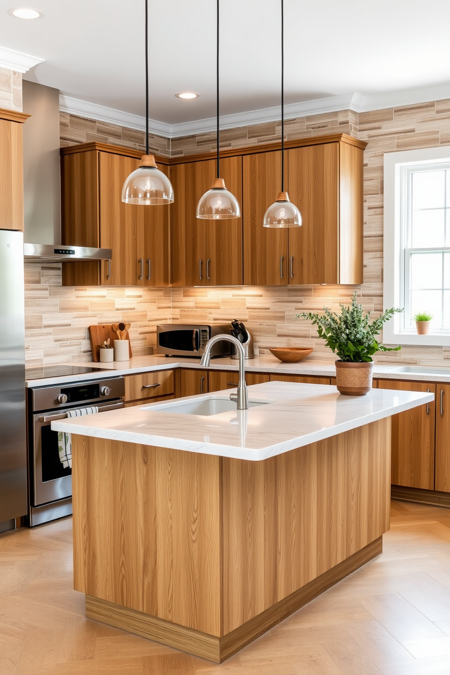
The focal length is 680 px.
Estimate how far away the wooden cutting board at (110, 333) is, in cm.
539.5
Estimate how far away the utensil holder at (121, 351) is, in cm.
539.5
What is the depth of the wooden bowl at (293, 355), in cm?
519.1
